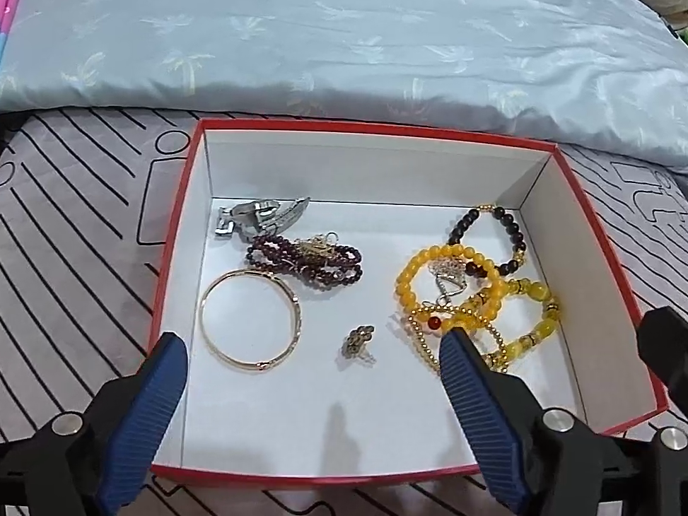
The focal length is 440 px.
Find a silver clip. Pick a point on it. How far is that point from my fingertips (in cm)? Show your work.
Where the fingertips would meet: at (309, 332), depth ~ 13.1 cm
Silver clip: at (257, 217), depth ~ 26.0 cm
Forward = object depth - fingertip depth = 26.0 - 13.1 = 12.9 cm
Right of the fingertips ~ -3.1 cm
Down from the fingertips ~ -3.6 cm
Total distance = sqrt(forward**2 + right**2 + down**2) = sqrt(12.9**2 + (-3.1)**2 + (-3.6)**2) = 13.7 cm
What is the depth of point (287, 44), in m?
0.348
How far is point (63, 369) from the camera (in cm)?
19.5
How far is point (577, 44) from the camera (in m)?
0.459
